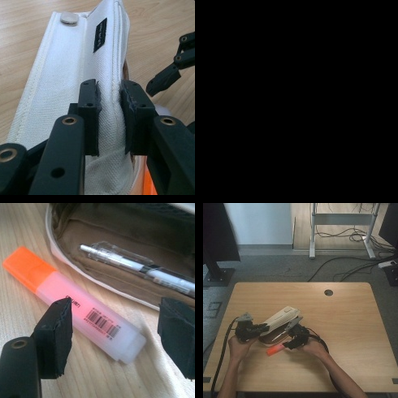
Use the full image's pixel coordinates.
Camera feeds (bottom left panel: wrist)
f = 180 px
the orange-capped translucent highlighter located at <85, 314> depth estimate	11.7 cm
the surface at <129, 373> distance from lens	11.5 cm
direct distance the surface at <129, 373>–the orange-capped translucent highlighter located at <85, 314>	4.8 cm
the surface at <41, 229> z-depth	17.0 cm
